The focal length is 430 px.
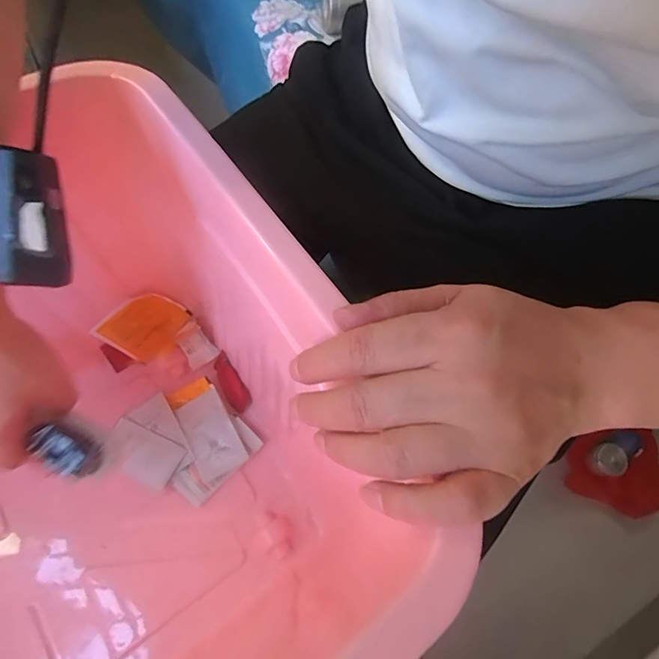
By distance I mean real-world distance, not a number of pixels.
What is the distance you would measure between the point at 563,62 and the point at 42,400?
0.39 meters

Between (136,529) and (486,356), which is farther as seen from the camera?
(136,529)

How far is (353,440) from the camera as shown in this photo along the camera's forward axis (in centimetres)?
17.6

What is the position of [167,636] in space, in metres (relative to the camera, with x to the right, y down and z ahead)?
(-0.140, 0.265, 0.370)

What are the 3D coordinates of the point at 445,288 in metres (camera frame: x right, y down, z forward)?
(0.055, -0.019, 0.203)

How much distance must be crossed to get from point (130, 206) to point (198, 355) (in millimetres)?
181

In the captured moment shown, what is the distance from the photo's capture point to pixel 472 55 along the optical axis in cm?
24.9

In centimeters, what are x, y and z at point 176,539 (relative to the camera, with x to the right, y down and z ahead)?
(-14.6, 20.0, 41.0)

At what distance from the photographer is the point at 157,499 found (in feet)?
1.39

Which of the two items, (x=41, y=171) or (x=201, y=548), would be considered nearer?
(x=41, y=171)

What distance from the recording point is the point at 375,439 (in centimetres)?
16.8

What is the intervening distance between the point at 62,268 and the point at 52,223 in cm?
2.5

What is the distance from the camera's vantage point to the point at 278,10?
0.66m

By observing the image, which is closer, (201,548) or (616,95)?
(616,95)

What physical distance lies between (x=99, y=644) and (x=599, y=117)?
1.769ft

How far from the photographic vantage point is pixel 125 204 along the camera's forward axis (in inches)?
14.03

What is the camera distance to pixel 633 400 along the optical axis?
0.20 meters

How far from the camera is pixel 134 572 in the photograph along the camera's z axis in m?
0.39

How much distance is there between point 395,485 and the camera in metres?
0.17

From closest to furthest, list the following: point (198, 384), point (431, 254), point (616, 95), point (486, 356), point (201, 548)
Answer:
point (486, 356), point (616, 95), point (431, 254), point (201, 548), point (198, 384)

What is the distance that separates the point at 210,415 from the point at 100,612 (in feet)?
0.63

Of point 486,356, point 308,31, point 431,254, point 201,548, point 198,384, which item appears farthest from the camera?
point 308,31

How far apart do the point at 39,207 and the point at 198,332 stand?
10.73 inches
